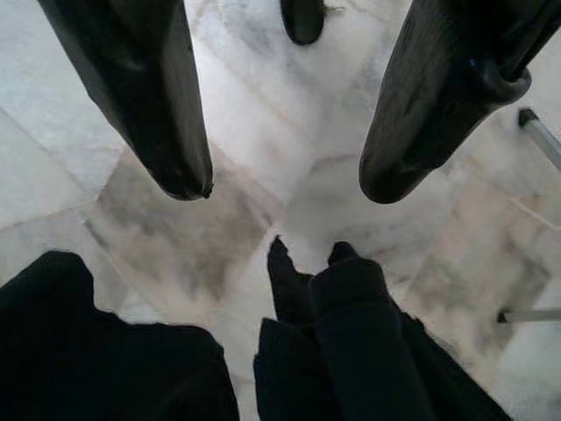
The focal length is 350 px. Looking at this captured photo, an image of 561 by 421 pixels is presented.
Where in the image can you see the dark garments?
(350, 333)

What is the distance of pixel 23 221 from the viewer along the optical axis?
2.095 ft

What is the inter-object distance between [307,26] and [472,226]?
505mm

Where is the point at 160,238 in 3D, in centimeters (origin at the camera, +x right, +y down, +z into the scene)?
(-23.0, 3.7, 66.7)

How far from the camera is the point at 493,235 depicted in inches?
28.69

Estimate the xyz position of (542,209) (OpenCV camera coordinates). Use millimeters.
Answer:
(544, -21, 722)

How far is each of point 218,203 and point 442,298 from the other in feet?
1.708

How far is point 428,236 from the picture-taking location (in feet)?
2.337

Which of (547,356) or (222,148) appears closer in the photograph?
(222,148)

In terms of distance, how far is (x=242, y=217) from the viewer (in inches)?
26.35

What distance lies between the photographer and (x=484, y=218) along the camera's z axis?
0.715 metres

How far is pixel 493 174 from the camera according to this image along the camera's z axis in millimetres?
689

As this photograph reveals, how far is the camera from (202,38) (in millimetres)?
577

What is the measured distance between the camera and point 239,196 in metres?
0.658

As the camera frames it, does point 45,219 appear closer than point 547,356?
Yes

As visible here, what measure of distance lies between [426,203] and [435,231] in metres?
0.067

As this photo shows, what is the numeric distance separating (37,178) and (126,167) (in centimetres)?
16.0
